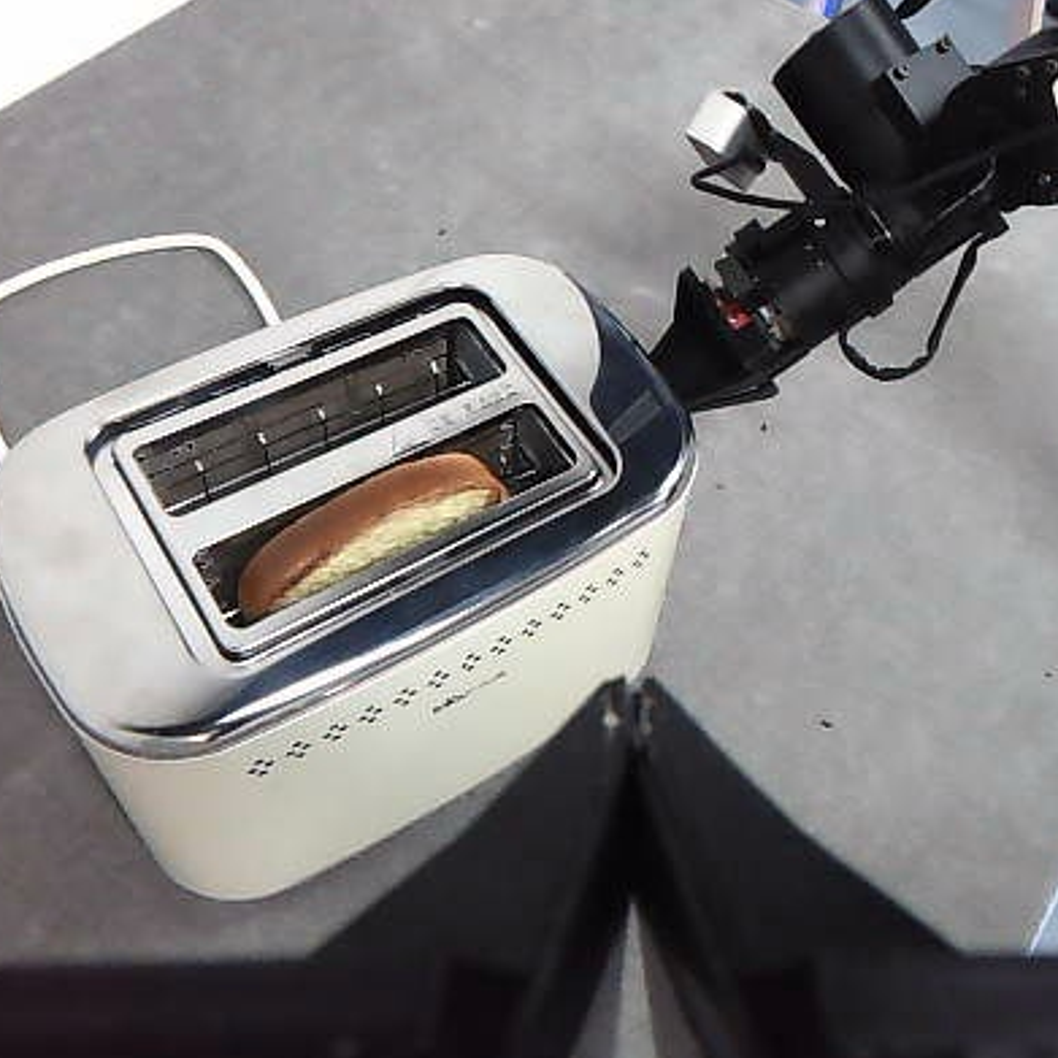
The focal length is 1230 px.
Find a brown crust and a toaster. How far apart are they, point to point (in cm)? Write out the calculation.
Brown crust: at (304, 545), depth ~ 42.2 cm
Toaster: at (269, 742), depth ~ 40.4 cm
Offset across the image ~ 6.4 cm
Depth offset = 42.2 - 40.4 = 1.8 cm
Distance = sqrt(offset across the image**2 + depth offset**2) = sqrt(6.4**2 + 1.8**2) = 6.6 cm
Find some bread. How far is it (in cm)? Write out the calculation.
Pixel: (407, 504)
Edges: (238, 588), (483, 465)
Size in pixels = sqrt((483 - 238)**2 + (588 - 465)**2) = 274 px
True size ~ 9.7 cm
Depth = focal length * true size / size in pixels = 1230 * 9.7 / 274 = 43.5 cm
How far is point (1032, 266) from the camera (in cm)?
81.8
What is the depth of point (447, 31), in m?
0.901
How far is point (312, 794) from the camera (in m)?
0.456
